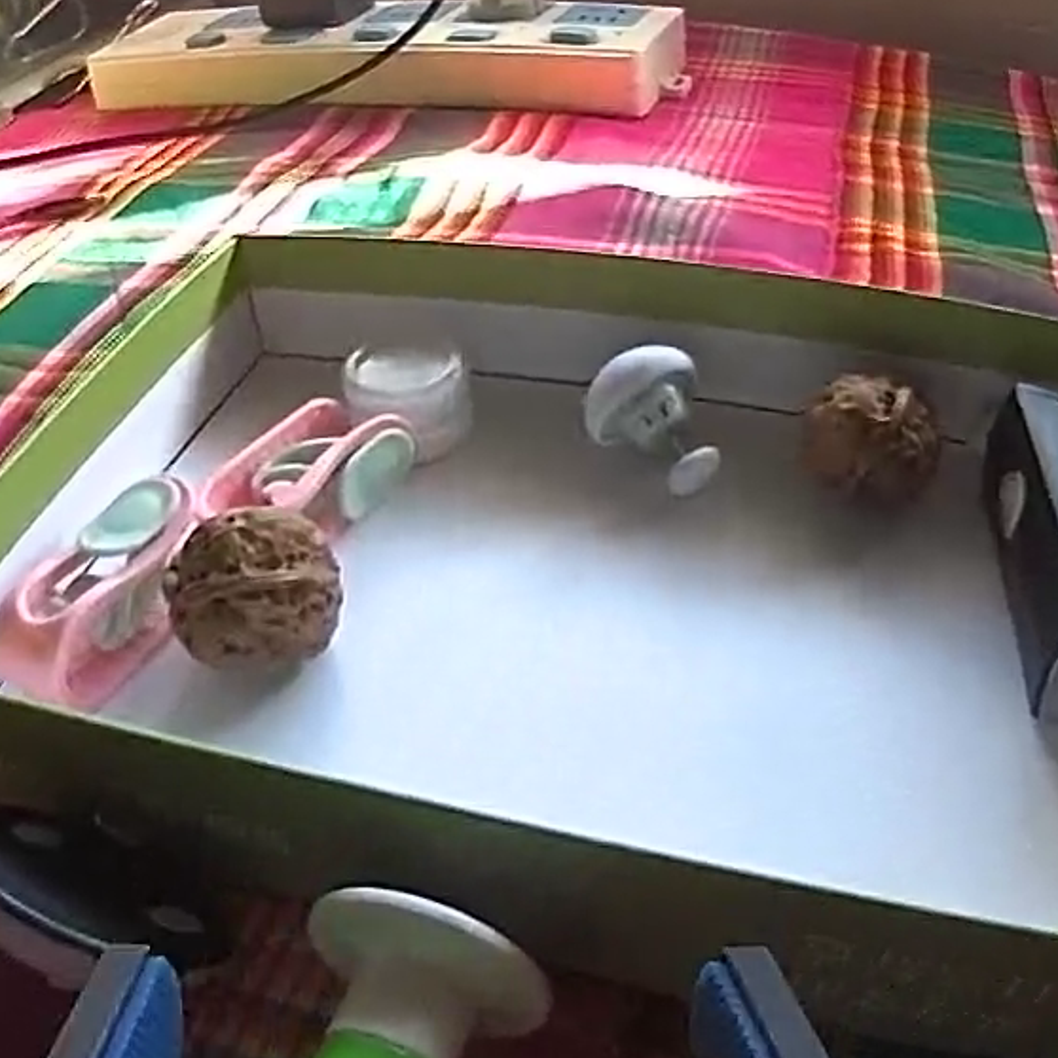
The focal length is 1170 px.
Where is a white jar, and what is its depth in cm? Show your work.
Pixel: (408, 395)
Edges: (346, 404), (471, 404)
Apparent span = 471 - 346 = 125 px
Real span ~ 2.6 cm
Depth = focal length * real span / apparent span = 1170 * 2.6 / 125 = 24.3 cm
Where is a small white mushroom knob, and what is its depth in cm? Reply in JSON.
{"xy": [639, 395], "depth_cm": 22.5}
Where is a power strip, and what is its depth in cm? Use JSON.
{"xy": [387, 61], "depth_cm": 41.1}
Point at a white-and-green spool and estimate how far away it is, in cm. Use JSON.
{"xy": [399, 1047], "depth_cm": 13.6}
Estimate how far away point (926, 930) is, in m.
0.13
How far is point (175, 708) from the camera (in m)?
0.21
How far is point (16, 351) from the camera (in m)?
0.32
